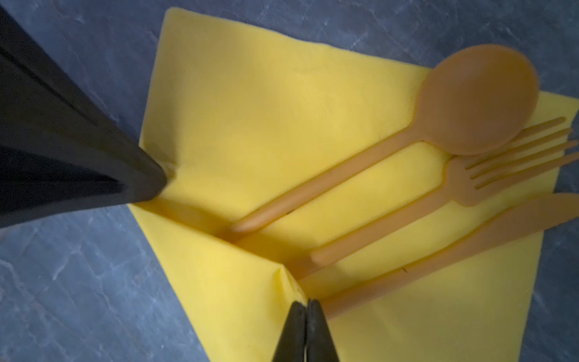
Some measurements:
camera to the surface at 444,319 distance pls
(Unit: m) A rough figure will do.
Roughly 0.11m.
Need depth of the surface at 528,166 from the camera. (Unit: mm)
Roughly 104mm.
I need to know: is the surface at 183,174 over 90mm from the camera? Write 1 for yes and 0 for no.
1
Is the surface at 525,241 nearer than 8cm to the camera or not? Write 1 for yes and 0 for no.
0
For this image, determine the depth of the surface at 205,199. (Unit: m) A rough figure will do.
Roughly 0.12m.
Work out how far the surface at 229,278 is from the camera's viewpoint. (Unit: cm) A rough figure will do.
Roughly 11cm.
